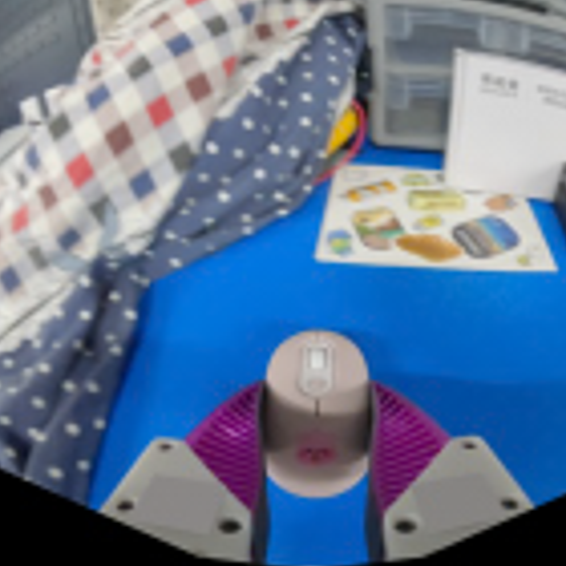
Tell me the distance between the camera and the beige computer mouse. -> 126 mm.
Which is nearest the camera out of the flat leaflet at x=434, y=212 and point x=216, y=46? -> Point x=216, y=46.
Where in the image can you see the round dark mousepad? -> Not visible.
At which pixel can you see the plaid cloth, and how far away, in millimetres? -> x=163, y=123, 232 mm
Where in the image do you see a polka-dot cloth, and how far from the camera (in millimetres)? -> x=42, y=365, 205 mm
